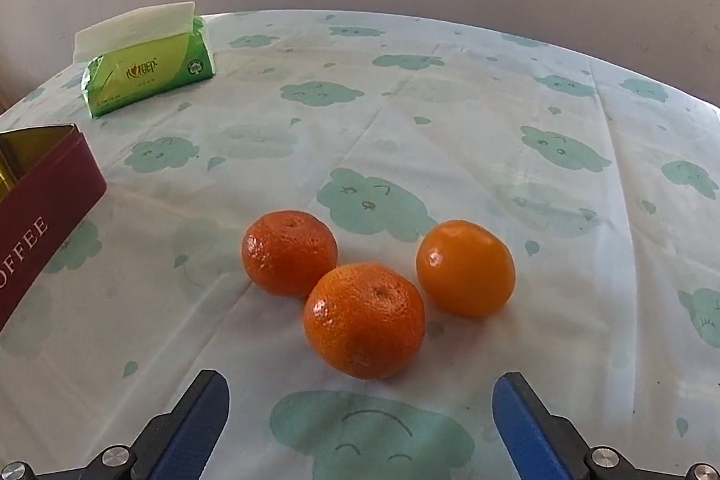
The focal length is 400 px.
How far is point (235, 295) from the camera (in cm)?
16.6
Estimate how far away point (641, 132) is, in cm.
25.9
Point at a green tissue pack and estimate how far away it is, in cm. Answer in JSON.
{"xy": [132, 52], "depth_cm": 28.6}
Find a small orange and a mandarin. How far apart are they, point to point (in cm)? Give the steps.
Small orange: pixel (363, 313), depth ≈ 12.1 cm
Mandarin: pixel (288, 249), depth ≈ 14.6 cm
Gap across the image ≈ 3.5 cm
Depth gap = 14.6 - 12.1 = 2.5 cm
Straight-line distance = sqrt(gap across the image^2 + depth gap^2) = sqrt(3.5^2 + 2.5^2) = 4.3 cm
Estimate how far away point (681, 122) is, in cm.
28.4
